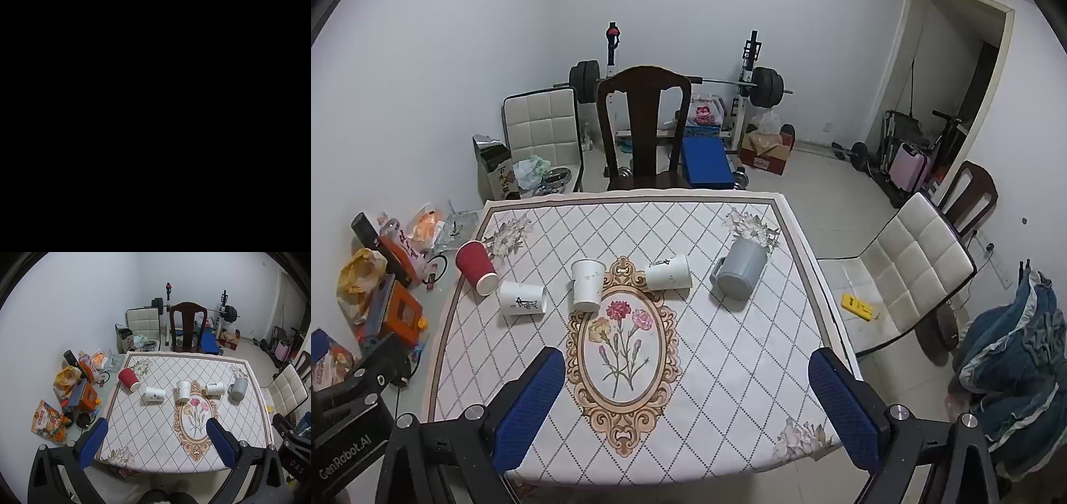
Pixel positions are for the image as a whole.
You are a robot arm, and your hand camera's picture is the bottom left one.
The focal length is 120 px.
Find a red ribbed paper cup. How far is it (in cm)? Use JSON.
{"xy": [129, 379], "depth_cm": 58.8}
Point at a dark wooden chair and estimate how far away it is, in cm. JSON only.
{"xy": [188, 327], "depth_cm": 119.9}
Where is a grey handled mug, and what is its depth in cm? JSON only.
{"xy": [238, 388], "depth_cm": 49.8}
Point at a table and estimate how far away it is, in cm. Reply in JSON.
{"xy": [155, 438], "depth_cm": 46.6}
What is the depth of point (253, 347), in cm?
203.2
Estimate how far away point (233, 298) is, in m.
1.503
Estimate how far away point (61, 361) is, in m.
0.498
